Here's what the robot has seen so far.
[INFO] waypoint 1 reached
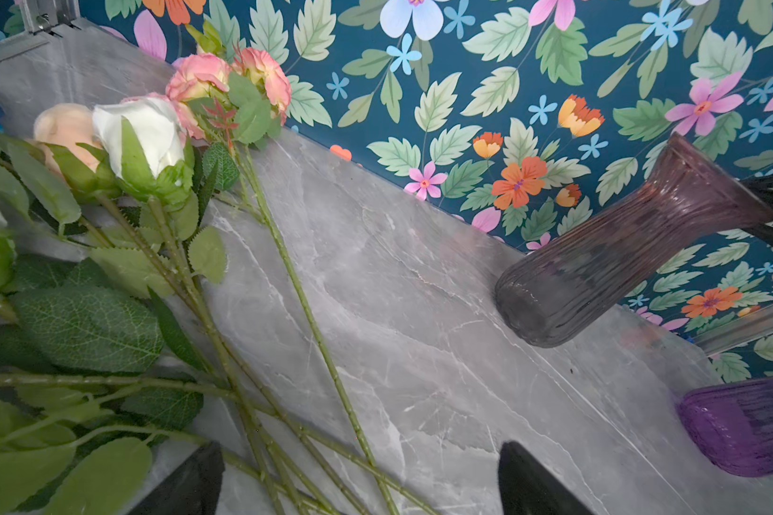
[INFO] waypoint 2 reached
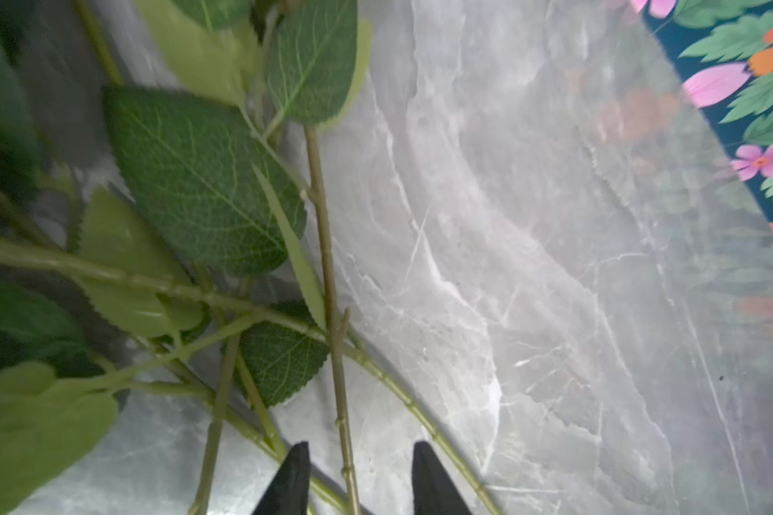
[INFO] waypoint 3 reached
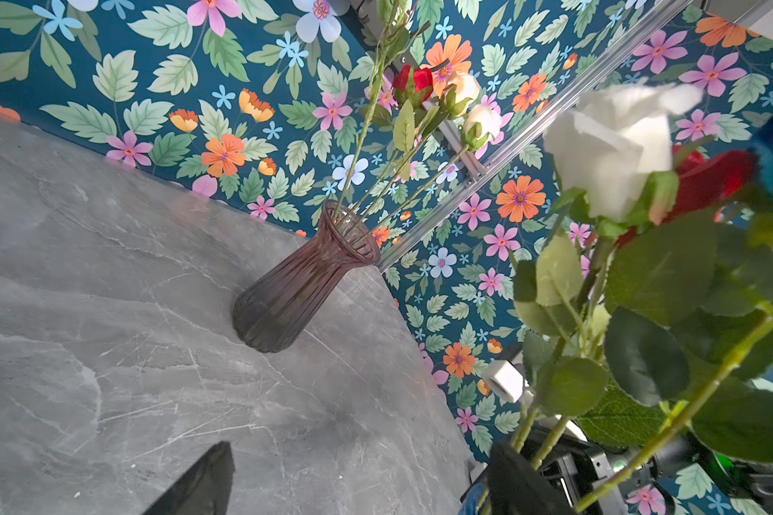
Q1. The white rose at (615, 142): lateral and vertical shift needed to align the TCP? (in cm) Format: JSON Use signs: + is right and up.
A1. {"right_cm": 10.3, "up_cm": 7.7}

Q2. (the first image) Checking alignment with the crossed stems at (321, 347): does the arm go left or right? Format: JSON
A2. {"answer": "left"}

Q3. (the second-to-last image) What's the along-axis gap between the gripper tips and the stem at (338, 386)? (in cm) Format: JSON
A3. {"answer_cm": 2.9}

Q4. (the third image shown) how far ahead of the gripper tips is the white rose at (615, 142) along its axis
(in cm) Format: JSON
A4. {"answer_cm": 7.8}

